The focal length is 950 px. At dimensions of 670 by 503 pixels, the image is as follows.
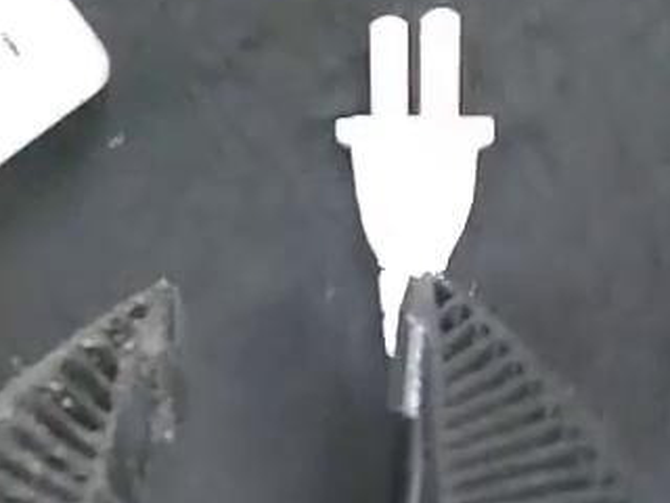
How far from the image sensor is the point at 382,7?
15.0 cm

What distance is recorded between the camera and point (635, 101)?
161 millimetres

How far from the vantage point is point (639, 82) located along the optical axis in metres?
0.161

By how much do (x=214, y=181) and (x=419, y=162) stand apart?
3.2 centimetres

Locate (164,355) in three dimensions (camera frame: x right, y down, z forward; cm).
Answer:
(-2.1, 1.2, 11.4)

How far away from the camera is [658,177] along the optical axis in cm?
16.4

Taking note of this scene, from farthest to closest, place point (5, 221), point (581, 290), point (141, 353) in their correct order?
1. point (581, 290)
2. point (5, 221)
3. point (141, 353)

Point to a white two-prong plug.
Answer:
(415,149)

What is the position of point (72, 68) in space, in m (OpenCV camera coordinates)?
(-0.034, -0.024, 0.120)

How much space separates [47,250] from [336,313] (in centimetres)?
4.7

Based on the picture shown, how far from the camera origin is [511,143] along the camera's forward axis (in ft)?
0.519

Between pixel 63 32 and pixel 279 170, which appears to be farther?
pixel 279 170

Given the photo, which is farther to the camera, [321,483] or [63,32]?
[321,483]

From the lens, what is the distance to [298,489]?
15.9 cm

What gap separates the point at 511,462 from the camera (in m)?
0.096

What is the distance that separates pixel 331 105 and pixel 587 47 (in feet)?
0.144

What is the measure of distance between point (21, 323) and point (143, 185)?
1.12 inches

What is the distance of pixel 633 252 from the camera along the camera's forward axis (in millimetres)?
165
